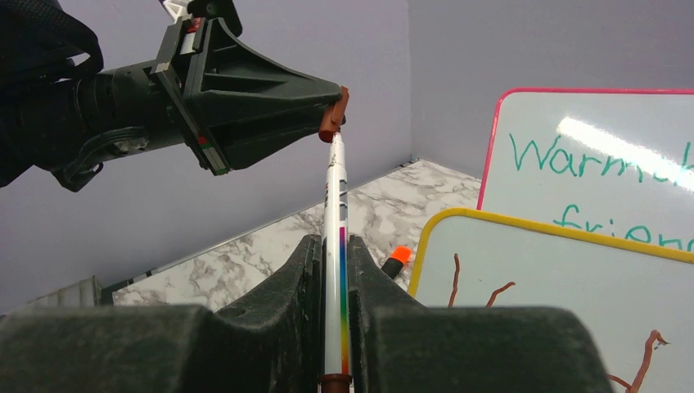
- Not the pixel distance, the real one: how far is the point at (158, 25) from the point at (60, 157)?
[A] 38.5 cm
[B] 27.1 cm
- [A] 38.5 cm
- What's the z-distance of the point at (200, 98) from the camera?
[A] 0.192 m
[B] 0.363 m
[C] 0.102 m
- [A] 0.192 m
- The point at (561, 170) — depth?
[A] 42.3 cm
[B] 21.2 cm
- [A] 42.3 cm
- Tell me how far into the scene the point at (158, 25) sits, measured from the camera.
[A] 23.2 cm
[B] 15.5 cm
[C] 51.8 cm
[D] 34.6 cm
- [C] 51.8 cm
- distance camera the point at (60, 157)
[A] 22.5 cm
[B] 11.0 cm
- [A] 22.5 cm
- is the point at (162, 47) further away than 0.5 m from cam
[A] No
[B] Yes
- [A] No
